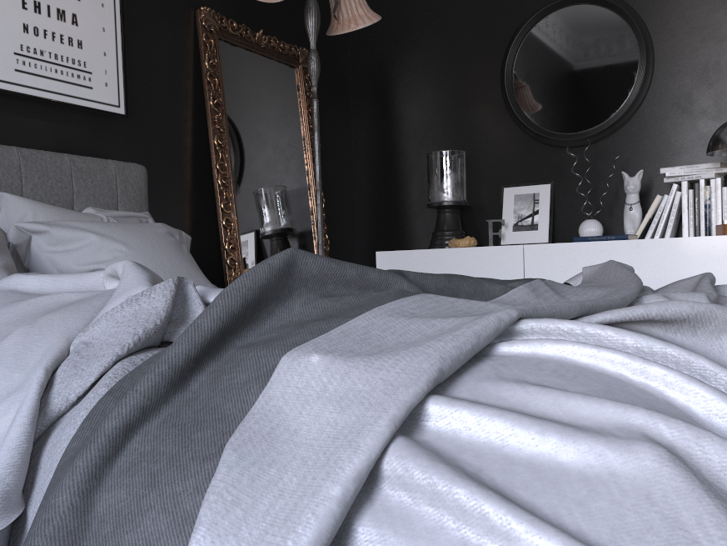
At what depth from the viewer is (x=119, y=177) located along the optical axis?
328 cm

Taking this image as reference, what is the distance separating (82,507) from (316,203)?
2.93 metres

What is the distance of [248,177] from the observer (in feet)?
13.6

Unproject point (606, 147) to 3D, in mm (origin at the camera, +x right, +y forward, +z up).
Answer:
(1457, 4412, 753)

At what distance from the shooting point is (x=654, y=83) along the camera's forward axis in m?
4.27

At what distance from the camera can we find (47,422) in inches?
43.3

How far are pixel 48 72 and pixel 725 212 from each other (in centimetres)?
329

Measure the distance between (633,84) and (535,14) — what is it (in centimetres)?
75

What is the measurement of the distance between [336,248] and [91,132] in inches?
81.7

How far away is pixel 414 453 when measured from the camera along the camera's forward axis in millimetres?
737

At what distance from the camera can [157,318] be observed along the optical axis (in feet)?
4.20

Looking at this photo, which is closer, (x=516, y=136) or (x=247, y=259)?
(x=247, y=259)

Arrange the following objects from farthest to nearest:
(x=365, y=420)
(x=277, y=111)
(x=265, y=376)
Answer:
1. (x=277, y=111)
2. (x=265, y=376)
3. (x=365, y=420)

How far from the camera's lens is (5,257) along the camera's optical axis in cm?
225

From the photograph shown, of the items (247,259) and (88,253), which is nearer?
(88,253)

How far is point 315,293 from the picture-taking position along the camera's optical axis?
120cm

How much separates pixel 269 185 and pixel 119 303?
9.93 feet

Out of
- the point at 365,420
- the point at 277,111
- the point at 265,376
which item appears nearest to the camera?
the point at 365,420

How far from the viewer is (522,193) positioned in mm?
4648

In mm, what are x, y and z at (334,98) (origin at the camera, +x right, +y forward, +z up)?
(-199, 5124, 1196)

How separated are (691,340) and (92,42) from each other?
115 inches

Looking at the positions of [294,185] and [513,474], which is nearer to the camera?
[513,474]

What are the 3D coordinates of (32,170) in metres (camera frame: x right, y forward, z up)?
(-1.28, 2.91, 0.40)
